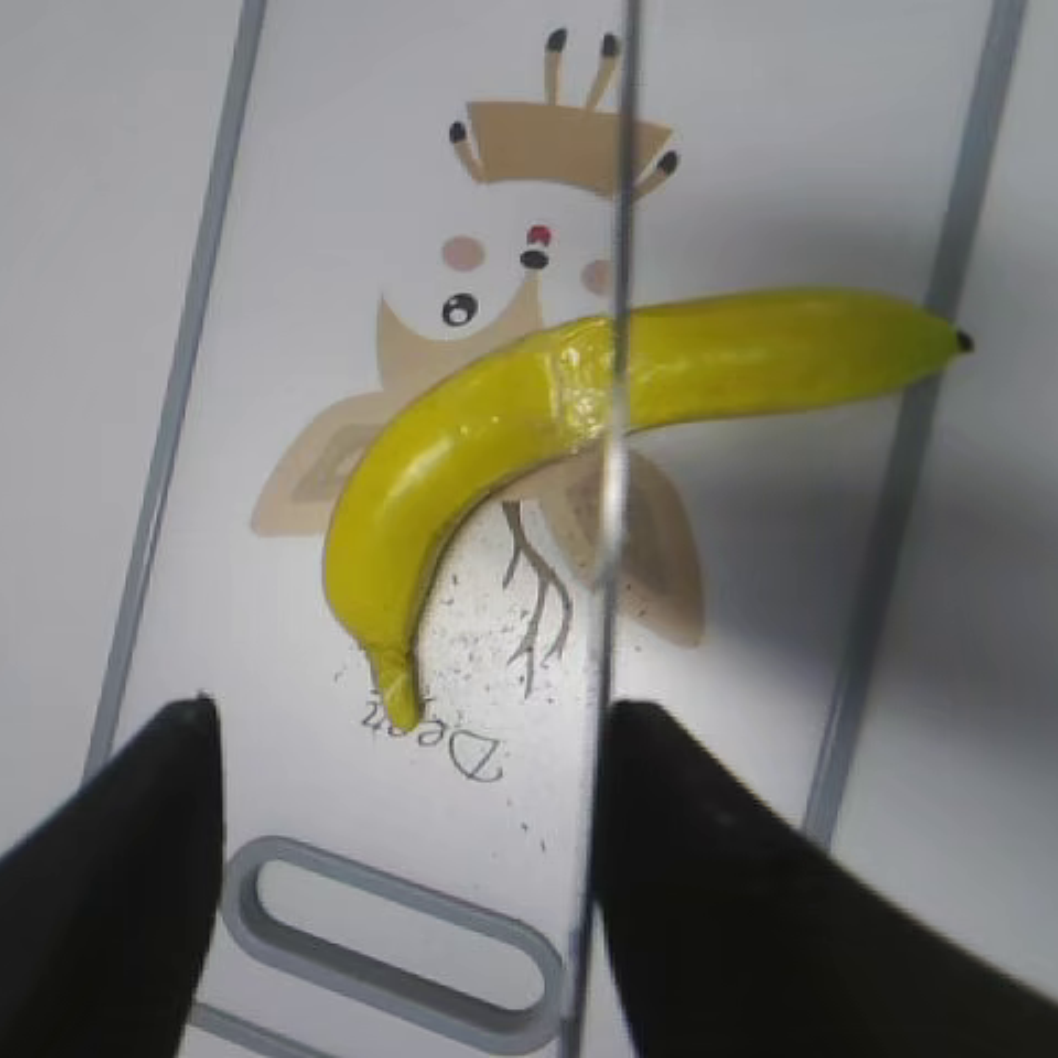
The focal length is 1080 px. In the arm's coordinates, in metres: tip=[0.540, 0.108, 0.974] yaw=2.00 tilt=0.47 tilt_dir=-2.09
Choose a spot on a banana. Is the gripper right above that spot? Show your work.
Banana: pixel (768, 351)
Going straight down, the gripper lands at: (597, 623)
Error right in the image ≈ 0.045 m
Error up in the image ≈ 0.072 m
Image right, in the arm's axes = (cos(yaw), sin(yaw)) = (cos(2.00), sin(2.00)) = (-0.416, 0.909)
Image up, in the arm's axes = (-sin(yaw), cos(yaw)) = (-0.909, -0.416)
Move = error right × image right + error up × image up = 0.045 × (-0.416, 0.909) + 0.072 × (-0.909, -0.416) = (-0.084, 0.011) m
New position = tip + move = (0.540, 0.108) + (-0.084, 0.011) = (0.456, 0.119) m
Distance to move = √((-0.084)² + 0.011²) = 0.085 m
Lined up (within 0.02 m)? 0.085 ≥ 0.02, so no
